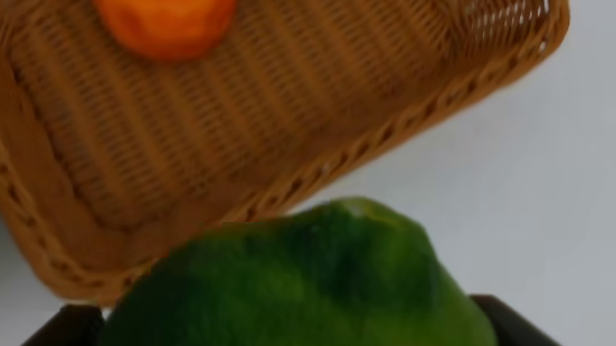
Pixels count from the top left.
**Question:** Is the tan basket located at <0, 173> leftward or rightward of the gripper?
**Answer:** left

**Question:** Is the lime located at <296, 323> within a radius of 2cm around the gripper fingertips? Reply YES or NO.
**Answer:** NO

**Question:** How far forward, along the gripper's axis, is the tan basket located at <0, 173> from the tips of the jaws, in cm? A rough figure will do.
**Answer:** 16

